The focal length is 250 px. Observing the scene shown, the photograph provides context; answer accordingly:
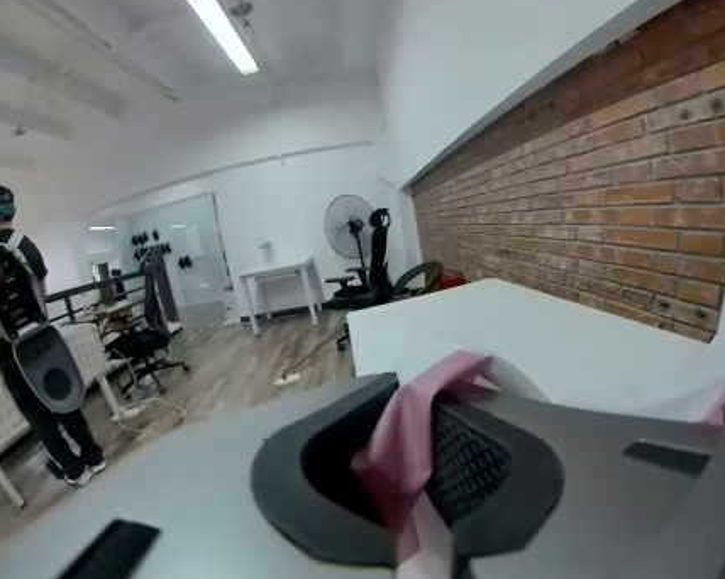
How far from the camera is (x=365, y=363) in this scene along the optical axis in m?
0.59

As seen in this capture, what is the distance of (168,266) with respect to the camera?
527.8 cm

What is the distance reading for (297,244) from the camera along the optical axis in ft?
11.14

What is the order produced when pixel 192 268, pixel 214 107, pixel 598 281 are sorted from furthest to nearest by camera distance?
pixel 192 268 > pixel 214 107 > pixel 598 281

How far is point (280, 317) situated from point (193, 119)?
3.12 m

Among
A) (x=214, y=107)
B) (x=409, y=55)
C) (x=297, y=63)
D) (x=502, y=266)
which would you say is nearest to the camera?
(x=502, y=266)

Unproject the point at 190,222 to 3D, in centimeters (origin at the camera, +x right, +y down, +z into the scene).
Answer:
(-370.0, -130.6, 492.7)

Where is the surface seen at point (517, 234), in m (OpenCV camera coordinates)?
(0.731, -0.247, 1.056)

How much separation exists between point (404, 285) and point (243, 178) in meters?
2.64

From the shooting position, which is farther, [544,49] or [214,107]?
[214,107]

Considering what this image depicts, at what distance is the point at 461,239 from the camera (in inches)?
70.98

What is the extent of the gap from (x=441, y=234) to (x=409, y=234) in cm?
108.2

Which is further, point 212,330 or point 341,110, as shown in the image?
point 212,330

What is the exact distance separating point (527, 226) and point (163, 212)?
6.56 m

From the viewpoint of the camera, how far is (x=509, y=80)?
0.60 metres

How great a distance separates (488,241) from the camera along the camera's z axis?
1.37 metres

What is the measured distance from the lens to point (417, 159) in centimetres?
197.4

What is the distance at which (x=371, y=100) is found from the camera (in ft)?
9.49

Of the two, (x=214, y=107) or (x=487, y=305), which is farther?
(x=214, y=107)

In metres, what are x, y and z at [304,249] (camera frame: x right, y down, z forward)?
(-0.792, -0.523, 3.414)

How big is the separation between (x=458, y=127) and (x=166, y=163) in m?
4.03

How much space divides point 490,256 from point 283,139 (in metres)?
3.04

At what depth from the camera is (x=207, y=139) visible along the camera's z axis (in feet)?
9.81
